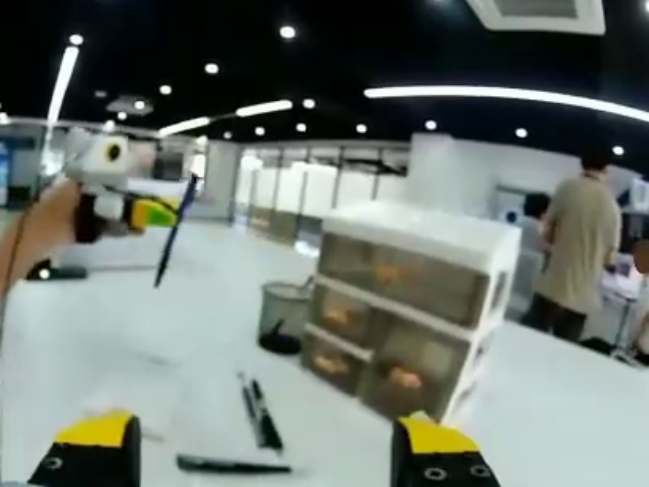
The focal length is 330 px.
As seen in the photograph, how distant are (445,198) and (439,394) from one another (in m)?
4.979

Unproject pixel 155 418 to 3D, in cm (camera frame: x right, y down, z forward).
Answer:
(-16.6, 17.8, 27.5)

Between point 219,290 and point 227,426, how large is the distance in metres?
0.490

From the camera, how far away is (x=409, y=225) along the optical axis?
371mm

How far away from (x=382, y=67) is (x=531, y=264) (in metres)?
2.674

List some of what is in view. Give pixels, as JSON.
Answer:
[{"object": "mesh pen cup", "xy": [284, 312]}, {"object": "blue pen", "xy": [170, 237]}]

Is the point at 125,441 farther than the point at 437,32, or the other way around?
the point at 437,32

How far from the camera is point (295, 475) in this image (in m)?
0.245

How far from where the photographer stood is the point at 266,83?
13.507 ft

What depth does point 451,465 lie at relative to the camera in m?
0.074

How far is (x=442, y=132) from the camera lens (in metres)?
4.893

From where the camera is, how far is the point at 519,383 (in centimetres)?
49.9

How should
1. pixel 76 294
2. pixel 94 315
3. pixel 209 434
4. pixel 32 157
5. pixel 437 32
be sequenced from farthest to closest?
pixel 32 157
pixel 437 32
pixel 76 294
pixel 94 315
pixel 209 434

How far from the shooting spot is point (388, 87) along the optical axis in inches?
143.06

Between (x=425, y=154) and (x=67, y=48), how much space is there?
5.234 meters

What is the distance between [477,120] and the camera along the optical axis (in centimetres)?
433.9

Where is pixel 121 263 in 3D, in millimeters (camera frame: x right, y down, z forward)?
(-524, 46, 757)

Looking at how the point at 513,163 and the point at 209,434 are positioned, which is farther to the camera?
the point at 513,163
